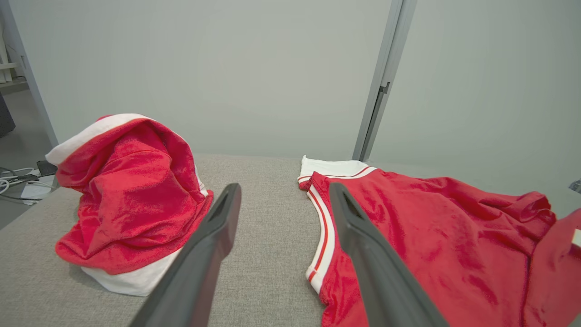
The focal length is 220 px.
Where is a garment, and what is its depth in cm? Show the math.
Pixel: (124, 161)
Edges: (72, 263), (165, 127)
Apparent span = √((165 - 72)² + (263 - 127)²) = 165 px
True span ≈ 14.0 cm
Distance = focal length × true span / apparent span = 220 × 14.0 / 165 = 18.7 cm
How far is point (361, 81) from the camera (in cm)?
65.8
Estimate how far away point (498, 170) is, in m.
0.842
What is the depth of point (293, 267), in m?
0.220
